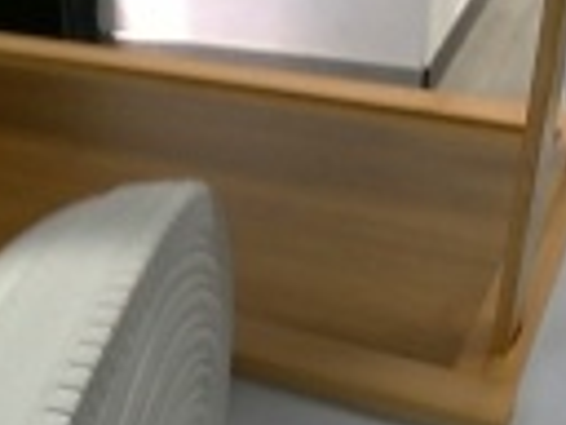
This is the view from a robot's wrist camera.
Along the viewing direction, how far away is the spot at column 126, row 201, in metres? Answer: 0.238 metres.
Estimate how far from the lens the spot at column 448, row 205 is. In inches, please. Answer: 16.5 inches.
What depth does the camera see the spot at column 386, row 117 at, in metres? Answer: 0.493 metres.
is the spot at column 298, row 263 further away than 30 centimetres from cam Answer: Yes.
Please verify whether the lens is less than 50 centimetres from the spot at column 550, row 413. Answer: Yes.
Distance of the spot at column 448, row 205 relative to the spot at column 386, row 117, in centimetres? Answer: 8.9 centimetres.
